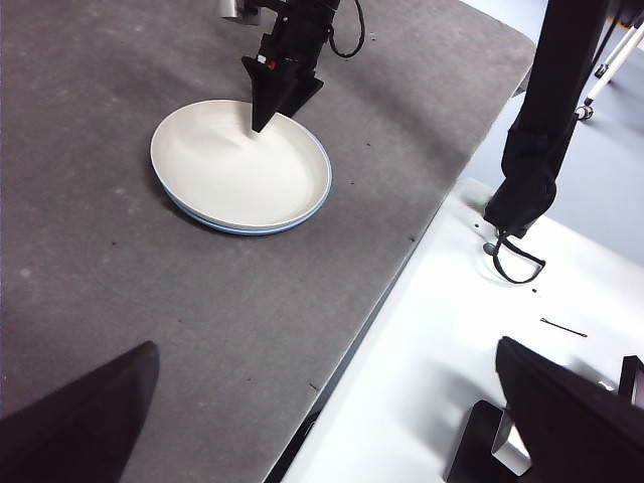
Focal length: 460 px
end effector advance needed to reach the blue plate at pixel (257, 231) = 36.7 centimetres
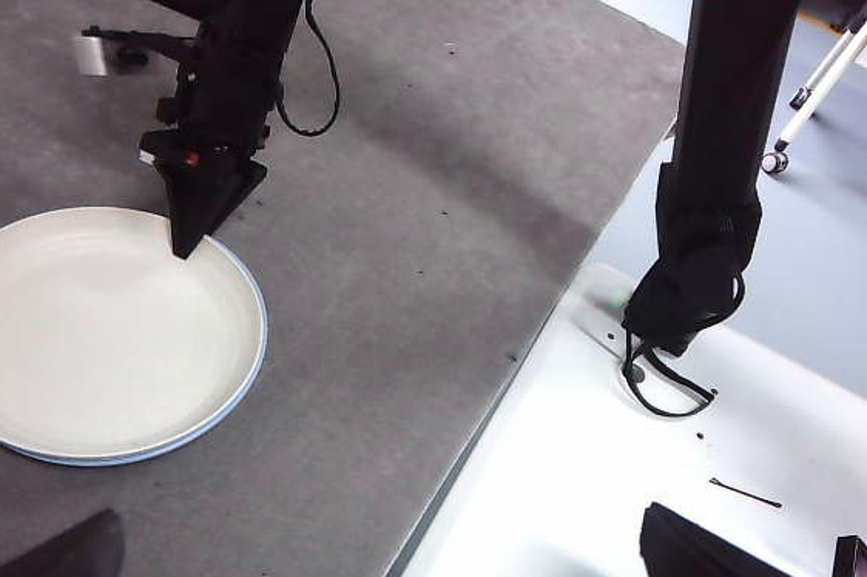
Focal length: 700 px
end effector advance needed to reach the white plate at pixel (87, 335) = 35.5 centimetres
